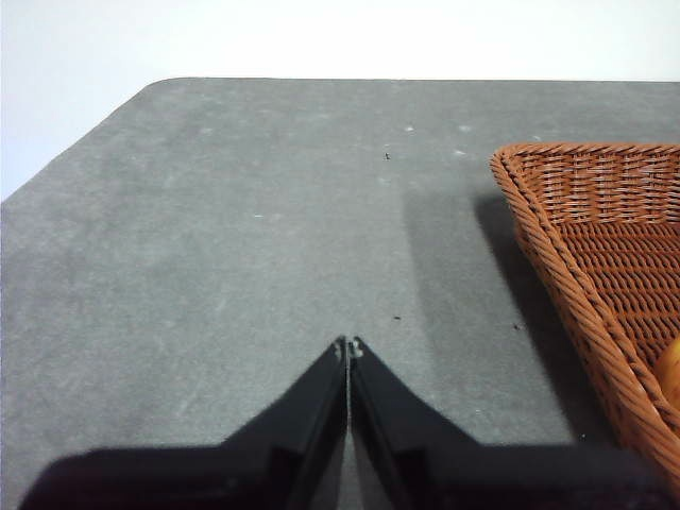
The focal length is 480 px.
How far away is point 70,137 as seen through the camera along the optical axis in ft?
2.448

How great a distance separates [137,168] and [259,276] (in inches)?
8.79

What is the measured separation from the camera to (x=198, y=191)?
435 millimetres

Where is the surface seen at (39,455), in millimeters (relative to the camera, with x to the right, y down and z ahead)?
(-144, 94, 226)

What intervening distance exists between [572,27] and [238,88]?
0.475 meters

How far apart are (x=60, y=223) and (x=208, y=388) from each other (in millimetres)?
227

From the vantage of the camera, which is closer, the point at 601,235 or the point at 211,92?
the point at 601,235

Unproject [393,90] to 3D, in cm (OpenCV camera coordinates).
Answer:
(6.4, -23.2, 67.8)

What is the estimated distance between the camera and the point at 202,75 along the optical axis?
721 millimetres

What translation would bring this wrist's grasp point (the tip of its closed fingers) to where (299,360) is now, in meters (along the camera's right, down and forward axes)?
(-0.028, 0.033, 0.141)

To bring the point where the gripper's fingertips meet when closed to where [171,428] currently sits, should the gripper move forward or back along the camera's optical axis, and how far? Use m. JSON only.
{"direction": "forward", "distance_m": 0.105}

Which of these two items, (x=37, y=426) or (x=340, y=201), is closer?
(x=37, y=426)

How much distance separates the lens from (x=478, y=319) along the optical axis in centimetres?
30.3

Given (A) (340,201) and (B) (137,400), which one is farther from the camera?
(A) (340,201)

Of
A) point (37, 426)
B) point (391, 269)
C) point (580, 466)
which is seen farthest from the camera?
point (391, 269)

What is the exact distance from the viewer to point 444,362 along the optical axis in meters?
0.274

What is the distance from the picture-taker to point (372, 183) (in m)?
0.451

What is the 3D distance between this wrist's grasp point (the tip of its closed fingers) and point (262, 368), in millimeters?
150

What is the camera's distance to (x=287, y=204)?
0.418m

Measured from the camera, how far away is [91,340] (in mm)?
286

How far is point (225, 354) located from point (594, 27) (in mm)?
688

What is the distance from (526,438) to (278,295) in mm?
169

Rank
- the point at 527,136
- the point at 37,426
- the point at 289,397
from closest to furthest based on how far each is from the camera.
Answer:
the point at 289,397
the point at 37,426
the point at 527,136

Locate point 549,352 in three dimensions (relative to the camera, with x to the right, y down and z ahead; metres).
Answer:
(0.117, 0.056, 0.281)

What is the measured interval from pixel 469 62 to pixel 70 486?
0.755 metres

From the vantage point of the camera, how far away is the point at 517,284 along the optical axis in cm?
33.1

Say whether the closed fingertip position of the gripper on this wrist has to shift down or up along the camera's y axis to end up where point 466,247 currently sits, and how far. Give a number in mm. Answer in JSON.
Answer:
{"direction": "up", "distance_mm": 34}
